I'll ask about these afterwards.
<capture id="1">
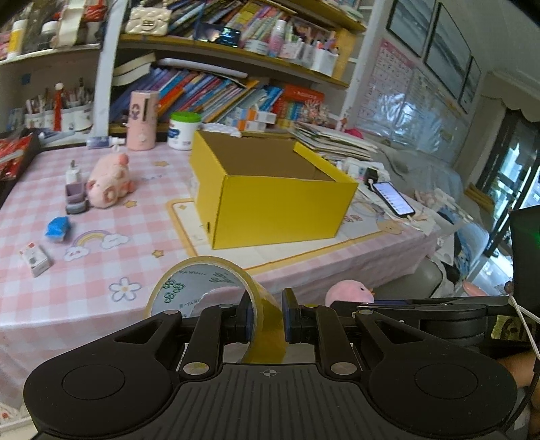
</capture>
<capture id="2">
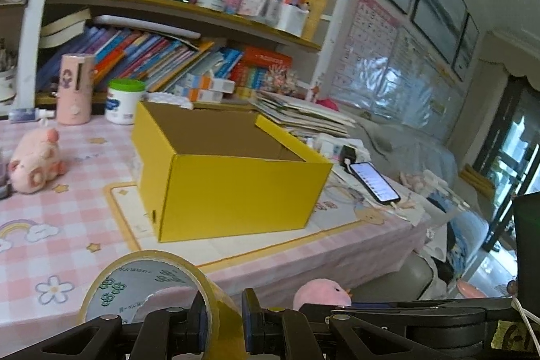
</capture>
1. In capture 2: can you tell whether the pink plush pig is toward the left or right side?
Left.
